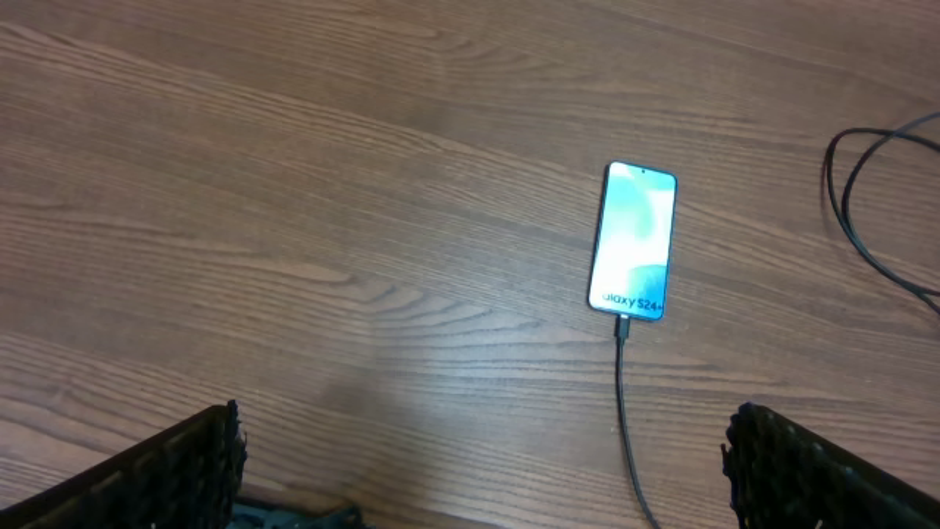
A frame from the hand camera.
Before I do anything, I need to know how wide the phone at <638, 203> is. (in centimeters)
around 7.5 centimeters
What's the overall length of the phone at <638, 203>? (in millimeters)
around 155 millimeters
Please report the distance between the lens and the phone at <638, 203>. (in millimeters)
around 486 millimeters
